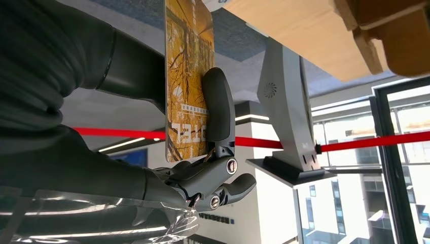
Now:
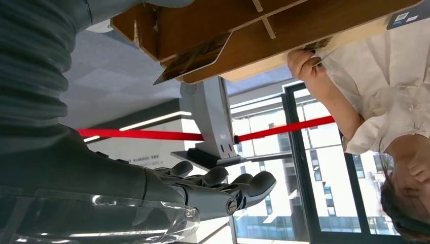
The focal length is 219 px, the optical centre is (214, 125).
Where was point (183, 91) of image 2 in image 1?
[261, 93]
